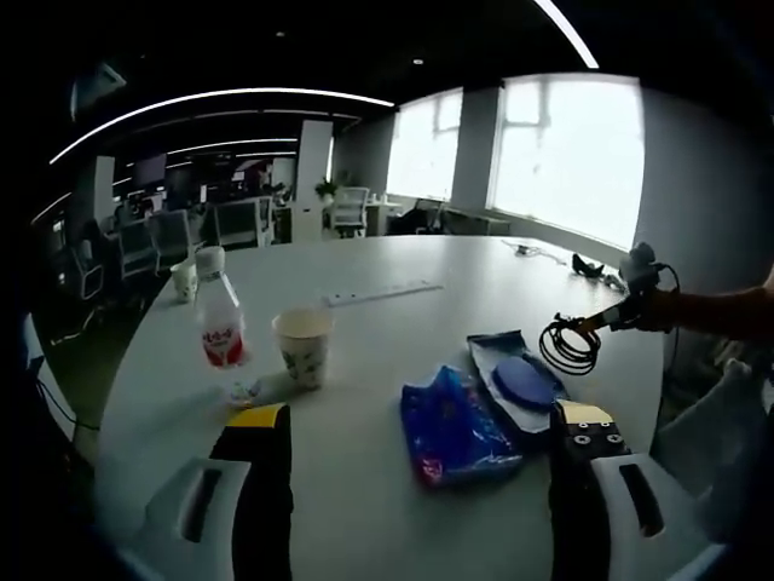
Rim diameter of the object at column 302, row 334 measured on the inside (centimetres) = 6
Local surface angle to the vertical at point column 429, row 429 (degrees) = 82
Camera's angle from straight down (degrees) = 67
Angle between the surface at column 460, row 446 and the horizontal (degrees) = 42
